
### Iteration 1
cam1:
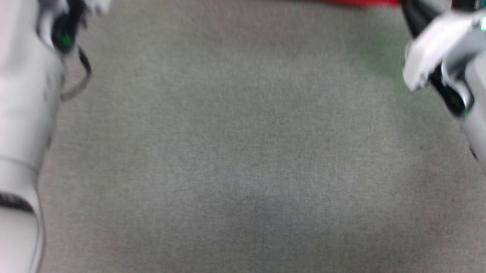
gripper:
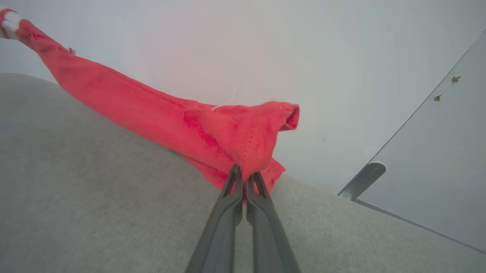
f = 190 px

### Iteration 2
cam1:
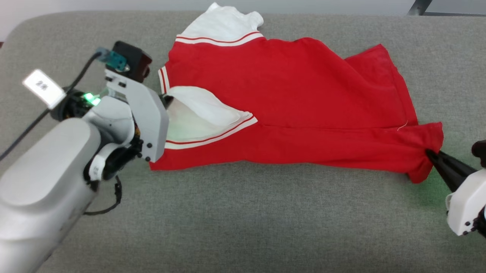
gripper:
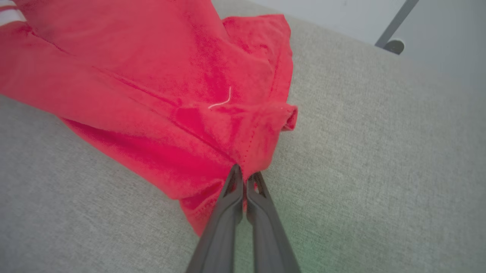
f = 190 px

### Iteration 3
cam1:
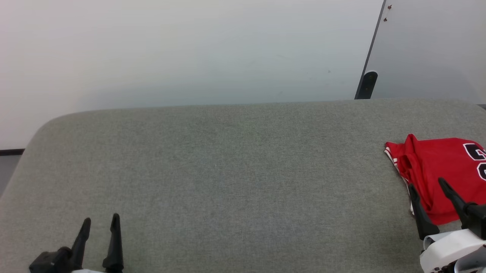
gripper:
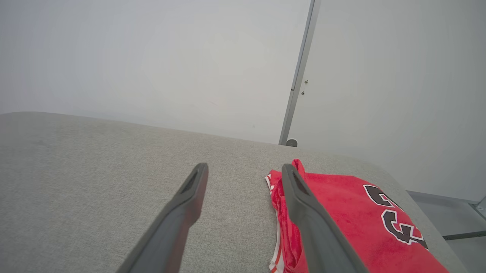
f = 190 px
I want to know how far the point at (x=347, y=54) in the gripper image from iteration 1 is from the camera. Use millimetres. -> 284 millimetres
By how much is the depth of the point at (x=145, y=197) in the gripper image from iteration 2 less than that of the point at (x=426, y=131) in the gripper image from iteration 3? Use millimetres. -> 530 millimetres
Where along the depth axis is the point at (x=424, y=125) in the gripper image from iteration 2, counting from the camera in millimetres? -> 184 millimetres
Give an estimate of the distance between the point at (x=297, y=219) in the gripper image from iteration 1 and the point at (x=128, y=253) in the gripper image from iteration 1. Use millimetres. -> 181 millimetres
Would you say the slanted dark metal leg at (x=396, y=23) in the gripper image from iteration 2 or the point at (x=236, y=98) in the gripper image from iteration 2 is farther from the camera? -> the slanted dark metal leg at (x=396, y=23) in the gripper image from iteration 2
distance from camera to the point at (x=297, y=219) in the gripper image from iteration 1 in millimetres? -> 225 millimetres
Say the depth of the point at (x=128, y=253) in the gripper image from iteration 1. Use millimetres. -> 170 millimetres
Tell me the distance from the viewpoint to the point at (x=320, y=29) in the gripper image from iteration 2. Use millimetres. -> 243 millimetres
